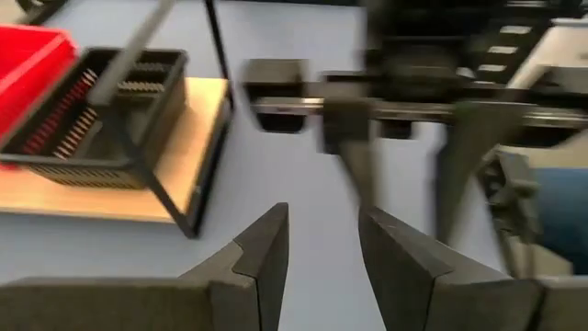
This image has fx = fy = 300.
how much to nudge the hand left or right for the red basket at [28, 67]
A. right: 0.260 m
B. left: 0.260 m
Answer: B
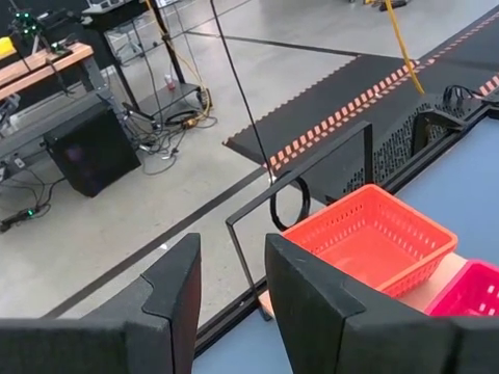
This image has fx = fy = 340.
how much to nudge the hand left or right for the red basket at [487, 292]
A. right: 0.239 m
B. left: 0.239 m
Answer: A
